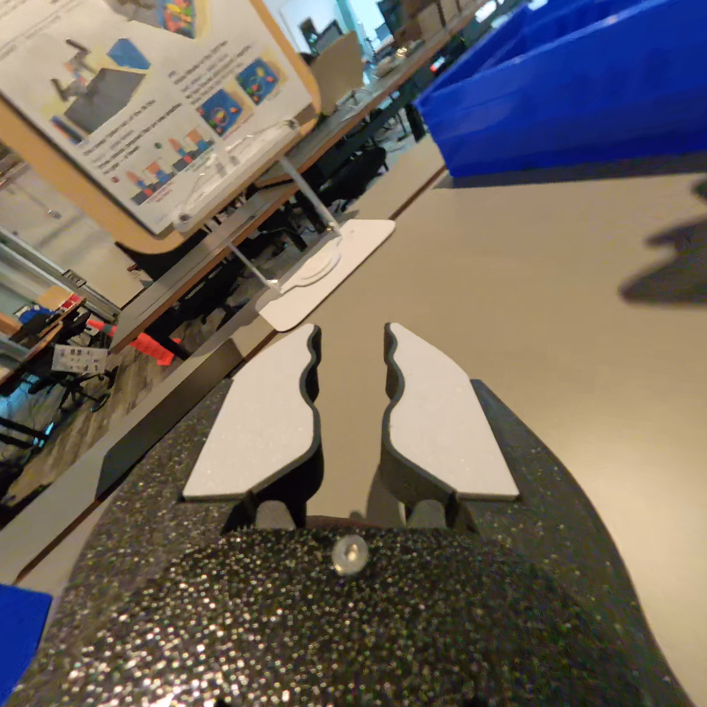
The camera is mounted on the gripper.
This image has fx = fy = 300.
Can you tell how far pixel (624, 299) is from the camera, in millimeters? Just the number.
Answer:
186
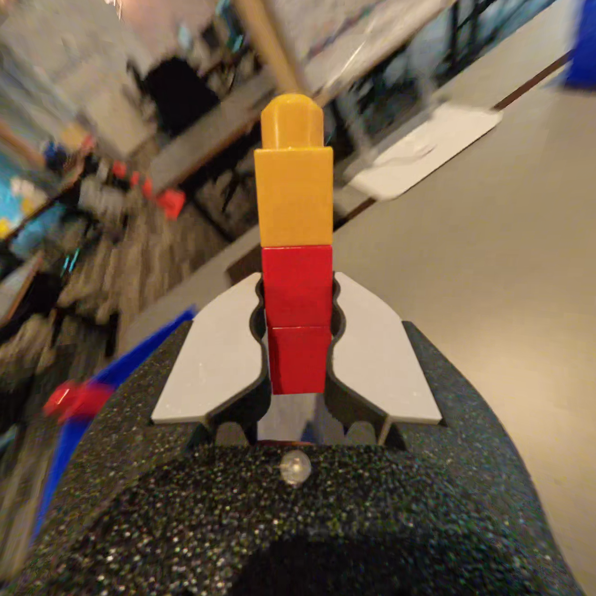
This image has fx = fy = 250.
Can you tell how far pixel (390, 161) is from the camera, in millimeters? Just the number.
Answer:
473
